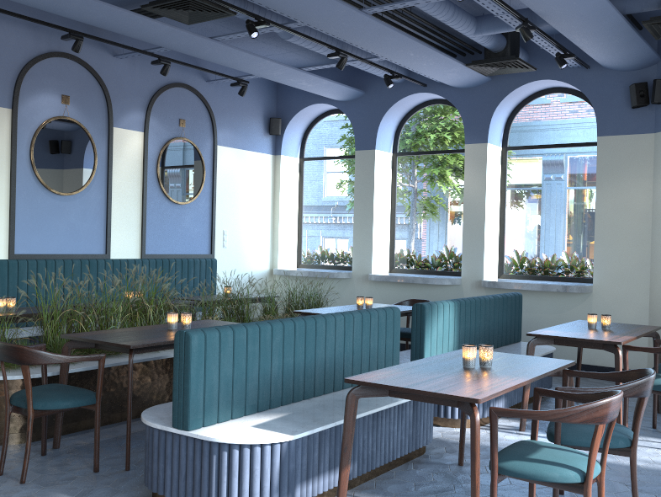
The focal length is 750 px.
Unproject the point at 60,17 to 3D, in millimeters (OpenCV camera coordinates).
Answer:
(-2913, -2488, 7919)

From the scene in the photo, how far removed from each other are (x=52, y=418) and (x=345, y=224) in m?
6.47

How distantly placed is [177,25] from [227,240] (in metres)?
2.99

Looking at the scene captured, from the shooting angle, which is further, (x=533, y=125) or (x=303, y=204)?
(x=303, y=204)

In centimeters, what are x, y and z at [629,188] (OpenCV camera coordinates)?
(329, -66, 838)

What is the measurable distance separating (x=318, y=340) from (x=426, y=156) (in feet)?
20.0

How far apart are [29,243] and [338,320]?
432 centimetres

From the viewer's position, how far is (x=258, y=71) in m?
8.69

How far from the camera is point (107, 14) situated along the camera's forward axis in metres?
6.66

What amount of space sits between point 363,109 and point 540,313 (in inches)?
142

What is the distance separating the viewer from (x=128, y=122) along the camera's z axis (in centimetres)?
874

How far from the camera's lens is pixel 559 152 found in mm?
9295

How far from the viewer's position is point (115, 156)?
8.60 meters

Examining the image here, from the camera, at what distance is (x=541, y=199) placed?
9.41 metres

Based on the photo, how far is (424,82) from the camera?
32.0ft

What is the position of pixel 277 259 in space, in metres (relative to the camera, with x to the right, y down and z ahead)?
(-0.80, 0.16, 11.08)

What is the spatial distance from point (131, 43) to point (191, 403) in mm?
6207

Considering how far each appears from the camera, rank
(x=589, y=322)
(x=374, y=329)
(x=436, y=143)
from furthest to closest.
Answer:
(x=436, y=143) → (x=589, y=322) → (x=374, y=329)

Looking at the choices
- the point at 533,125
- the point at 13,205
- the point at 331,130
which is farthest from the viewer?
the point at 331,130

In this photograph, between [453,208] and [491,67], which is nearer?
[491,67]

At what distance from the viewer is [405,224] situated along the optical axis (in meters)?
10.5

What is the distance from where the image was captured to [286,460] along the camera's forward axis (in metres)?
3.70

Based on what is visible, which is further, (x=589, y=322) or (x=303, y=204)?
(x=303, y=204)
